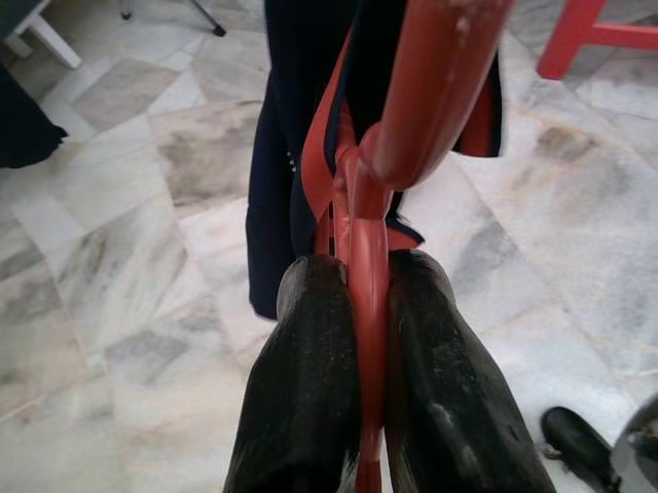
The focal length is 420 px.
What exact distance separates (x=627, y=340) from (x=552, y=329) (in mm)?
120

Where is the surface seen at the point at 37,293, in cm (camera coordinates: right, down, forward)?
(-72.7, 11.6, 100.9)

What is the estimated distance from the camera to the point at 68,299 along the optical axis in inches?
38.80

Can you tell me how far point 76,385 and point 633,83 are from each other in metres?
1.424

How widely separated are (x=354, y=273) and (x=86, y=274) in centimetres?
111.0

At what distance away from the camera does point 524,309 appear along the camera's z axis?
2.628 feet

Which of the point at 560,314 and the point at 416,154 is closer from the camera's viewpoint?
the point at 416,154

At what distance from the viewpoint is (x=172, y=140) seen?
1130mm

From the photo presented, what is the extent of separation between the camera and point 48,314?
979 mm

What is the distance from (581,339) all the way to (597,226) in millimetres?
241

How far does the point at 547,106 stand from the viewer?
97.5 centimetres

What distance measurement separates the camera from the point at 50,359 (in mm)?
930

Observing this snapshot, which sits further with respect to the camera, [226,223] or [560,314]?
[226,223]

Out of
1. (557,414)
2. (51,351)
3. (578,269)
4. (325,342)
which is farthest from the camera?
(51,351)

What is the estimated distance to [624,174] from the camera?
87.4 centimetres

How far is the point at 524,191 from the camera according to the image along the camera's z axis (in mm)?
899

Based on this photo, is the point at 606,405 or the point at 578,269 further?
the point at 578,269

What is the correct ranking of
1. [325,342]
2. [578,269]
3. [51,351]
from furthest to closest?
[51,351] → [578,269] → [325,342]

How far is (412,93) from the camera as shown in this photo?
6.3cm

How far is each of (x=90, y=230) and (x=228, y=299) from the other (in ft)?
1.459

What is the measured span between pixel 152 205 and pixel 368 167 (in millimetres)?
1093

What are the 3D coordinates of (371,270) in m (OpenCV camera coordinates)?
(0.007, 0.005, 0.076)

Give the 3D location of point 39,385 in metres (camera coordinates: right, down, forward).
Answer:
(-0.652, 0.309, 0.912)
